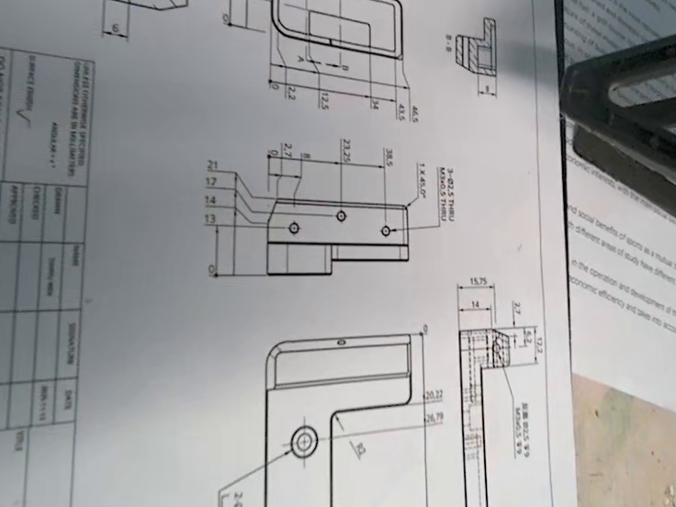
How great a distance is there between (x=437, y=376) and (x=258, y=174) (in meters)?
0.085

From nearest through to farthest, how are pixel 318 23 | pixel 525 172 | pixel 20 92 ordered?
pixel 20 92 < pixel 318 23 < pixel 525 172

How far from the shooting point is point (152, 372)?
0.558ft

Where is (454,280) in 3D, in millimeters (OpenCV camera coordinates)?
(41, 9, 211)

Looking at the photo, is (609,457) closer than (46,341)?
No

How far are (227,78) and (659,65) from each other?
0.415 ft

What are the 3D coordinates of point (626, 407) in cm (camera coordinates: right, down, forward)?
(11.8, 5.8, 24.4)

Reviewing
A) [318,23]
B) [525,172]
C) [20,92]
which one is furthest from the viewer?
[525,172]

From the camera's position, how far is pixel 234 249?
0.590 ft

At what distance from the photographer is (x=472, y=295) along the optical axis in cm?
21.4

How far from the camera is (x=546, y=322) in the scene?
227mm

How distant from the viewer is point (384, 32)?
202mm

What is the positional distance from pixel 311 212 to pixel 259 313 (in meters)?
0.031

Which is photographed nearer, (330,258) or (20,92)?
(20,92)

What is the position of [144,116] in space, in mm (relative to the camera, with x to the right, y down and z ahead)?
(-50, -35, 170)

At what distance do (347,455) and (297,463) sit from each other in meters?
0.016

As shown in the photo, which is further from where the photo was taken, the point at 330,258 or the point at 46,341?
the point at 330,258

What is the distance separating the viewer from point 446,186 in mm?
210

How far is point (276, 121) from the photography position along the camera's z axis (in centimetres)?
18.5

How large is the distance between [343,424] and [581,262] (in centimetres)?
11.3

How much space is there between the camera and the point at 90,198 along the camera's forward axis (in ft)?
0.540

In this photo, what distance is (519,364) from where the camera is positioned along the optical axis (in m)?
0.221

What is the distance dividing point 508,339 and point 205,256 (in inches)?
4.33
